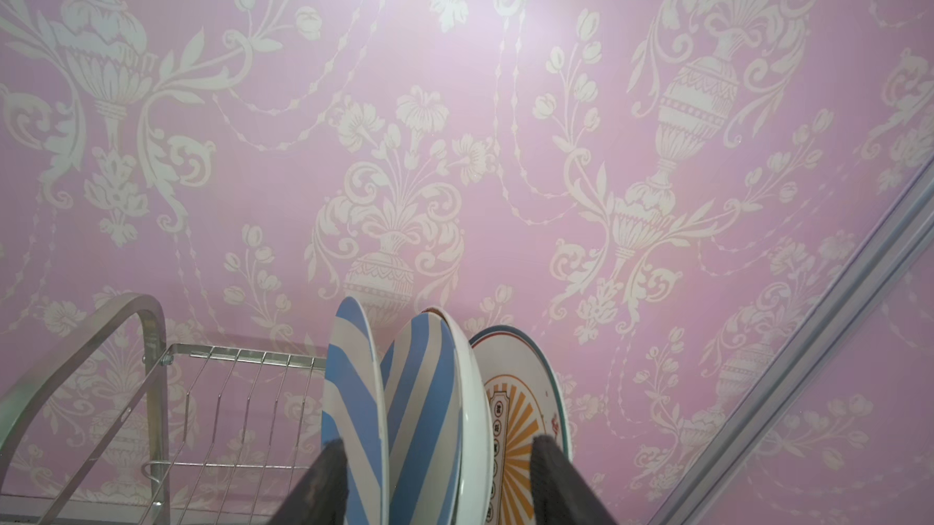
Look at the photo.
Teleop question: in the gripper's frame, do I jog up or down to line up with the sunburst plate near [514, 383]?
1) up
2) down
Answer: 2) down
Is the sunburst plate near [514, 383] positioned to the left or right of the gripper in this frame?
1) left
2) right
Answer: 2) right
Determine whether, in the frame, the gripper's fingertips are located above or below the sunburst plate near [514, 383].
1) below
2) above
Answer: 1) below
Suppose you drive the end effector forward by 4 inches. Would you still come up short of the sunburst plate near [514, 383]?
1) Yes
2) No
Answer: 1) Yes
